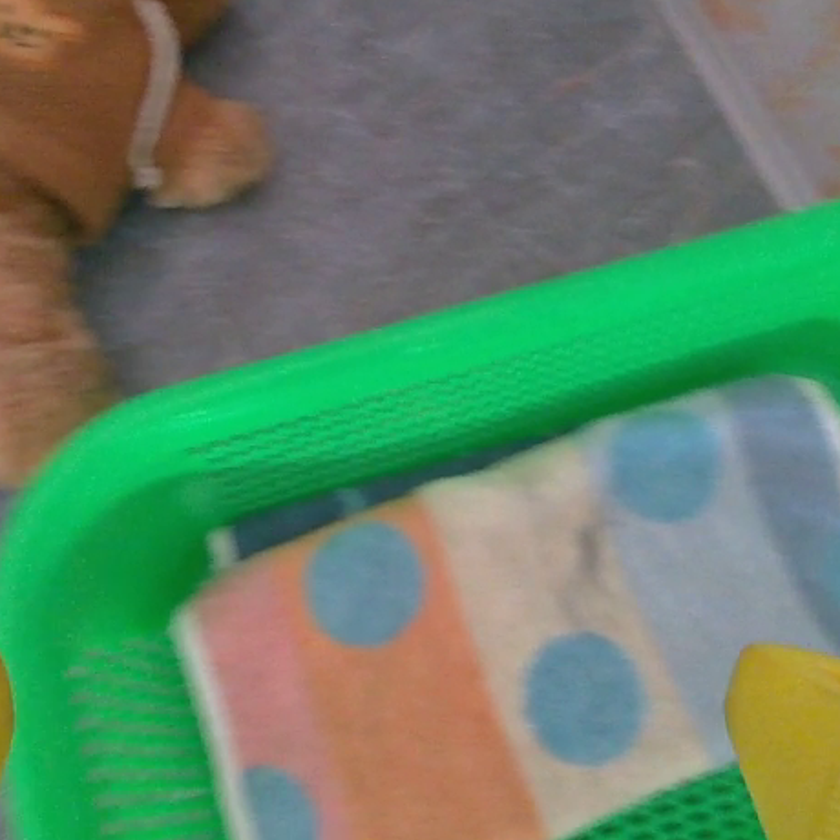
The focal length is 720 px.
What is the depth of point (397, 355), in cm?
21.7
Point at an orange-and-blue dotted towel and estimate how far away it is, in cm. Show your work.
Pixel: (483, 663)
Edges: (478, 472), (618, 810)
Size in the image = √((618 - 478)² + (810 - 472)²) = 366 px
Real size ≈ 12.5 cm
Depth = focal length × real size / size in the image = 720 × 12.5 / 366 = 24.6 cm
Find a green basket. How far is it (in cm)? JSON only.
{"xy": [828, 294], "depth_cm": 25.3}
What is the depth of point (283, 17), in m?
0.360
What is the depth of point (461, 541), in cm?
26.3
